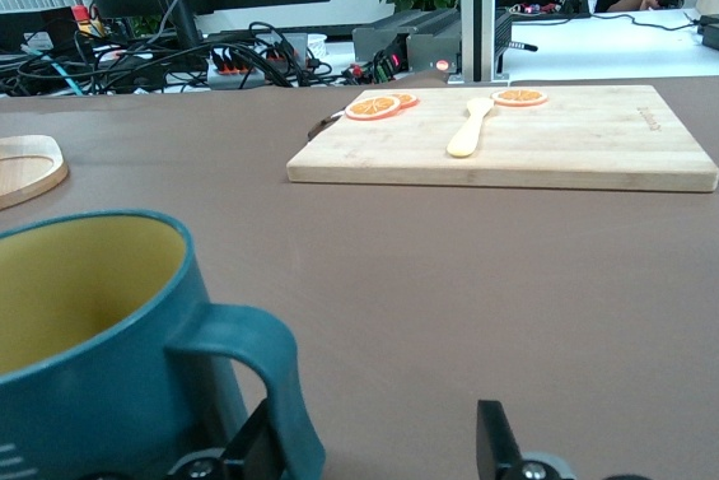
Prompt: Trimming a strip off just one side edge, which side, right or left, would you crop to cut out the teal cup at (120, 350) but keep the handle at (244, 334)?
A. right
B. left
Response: B

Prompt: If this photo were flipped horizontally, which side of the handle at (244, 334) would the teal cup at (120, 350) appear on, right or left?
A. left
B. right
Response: B

